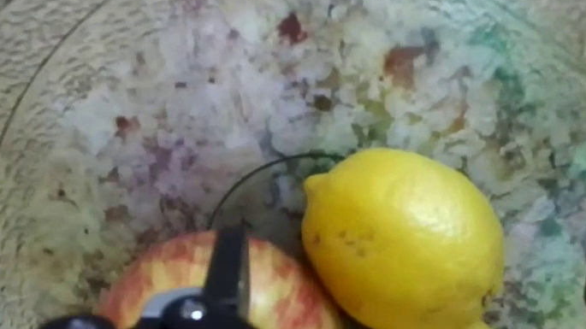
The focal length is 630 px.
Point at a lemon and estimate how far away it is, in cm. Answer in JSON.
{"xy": [401, 230], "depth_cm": 17.6}
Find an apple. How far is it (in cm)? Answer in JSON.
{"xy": [291, 307], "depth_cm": 18.2}
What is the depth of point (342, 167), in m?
0.195
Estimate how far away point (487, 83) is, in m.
0.221
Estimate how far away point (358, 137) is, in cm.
23.0
